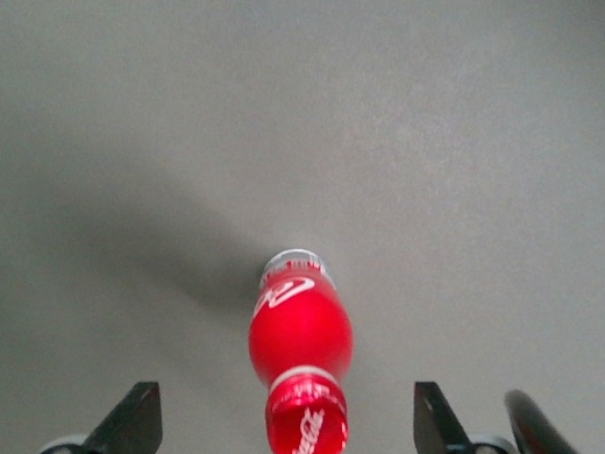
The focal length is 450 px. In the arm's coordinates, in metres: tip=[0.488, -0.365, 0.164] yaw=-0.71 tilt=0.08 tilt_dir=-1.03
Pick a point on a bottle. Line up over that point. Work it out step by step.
Bottle: at (300, 341)
Going straight down, the gripper lands at: (281, 391)
Offset right in the image ≈ 0.007 m
Offset up in the image ≈ 0.016 m
Image right, in the arm's axes = (cos(yaw), sin(yaw)) = (cos(-0.71), sin(-0.71)) = (0.758, -0.652)
Image up, in the arm's axes = (-sin(yaw), cos(yaw)) = (0.652, 0.758)
Move = offset right × image right + offset up × image up = 0.007 × (0.758, -0.652) + 0.016 × (0.652, 0.758) = (0.016, 0.008) m
Target = tip + move = (0.488, -0.365) + (0.016, 0.008) = (0.504, -0.357) m
Length of the move = √(0.016² + 0.008²) = 0.018 m
Lined up to begin with (within 0.02 m)? 0.018 < 0.02, so yes
